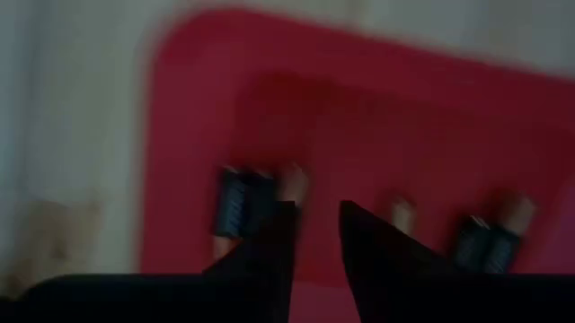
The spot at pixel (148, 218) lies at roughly 6.0in from the camera.
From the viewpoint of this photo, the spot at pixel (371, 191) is 6.0in away.
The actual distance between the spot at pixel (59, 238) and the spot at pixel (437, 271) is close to 7.1in.
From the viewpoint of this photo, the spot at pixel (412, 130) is 5.6in away.
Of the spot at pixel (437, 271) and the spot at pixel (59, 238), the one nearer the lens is the spot at pixel (437, 271).
